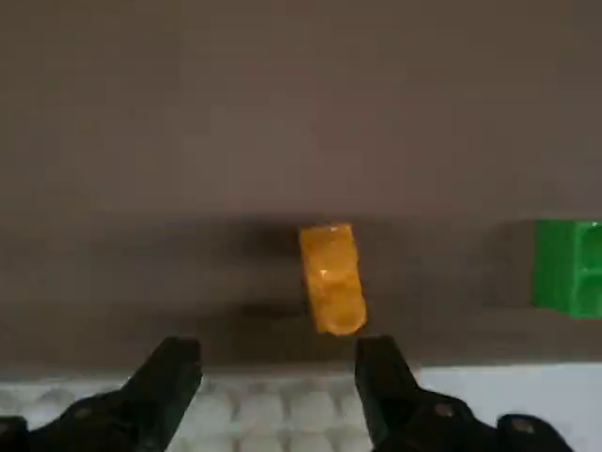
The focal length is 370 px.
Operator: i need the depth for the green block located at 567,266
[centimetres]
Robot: about 23.7 cm
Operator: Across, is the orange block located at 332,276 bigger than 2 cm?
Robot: yep
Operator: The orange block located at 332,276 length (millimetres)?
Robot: about 65 mm
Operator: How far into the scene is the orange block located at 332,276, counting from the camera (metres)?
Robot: about 0.203 m
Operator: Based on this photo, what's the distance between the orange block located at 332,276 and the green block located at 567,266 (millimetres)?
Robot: about 161 mm
